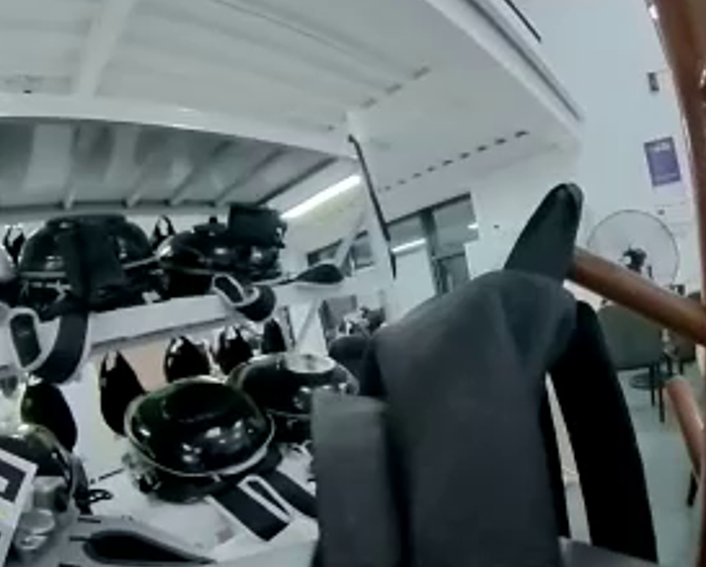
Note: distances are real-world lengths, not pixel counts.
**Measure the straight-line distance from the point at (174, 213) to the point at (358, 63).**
1.76 m

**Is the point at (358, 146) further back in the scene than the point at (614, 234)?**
no

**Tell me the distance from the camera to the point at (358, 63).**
2.55 m

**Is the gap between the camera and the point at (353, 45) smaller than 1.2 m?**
no

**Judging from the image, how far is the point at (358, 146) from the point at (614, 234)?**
2.60 m

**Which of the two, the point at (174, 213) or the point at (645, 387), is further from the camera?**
the point at (645, 387)

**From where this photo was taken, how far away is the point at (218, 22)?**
1.94 m

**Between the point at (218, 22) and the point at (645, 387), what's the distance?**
3.77 m

